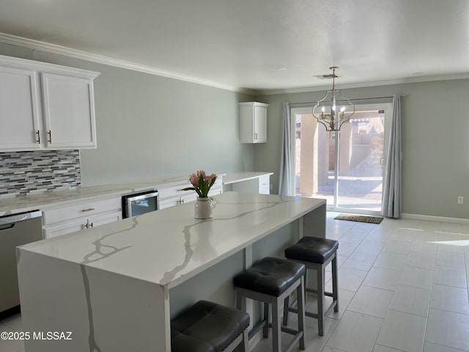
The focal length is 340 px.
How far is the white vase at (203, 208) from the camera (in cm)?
235.5
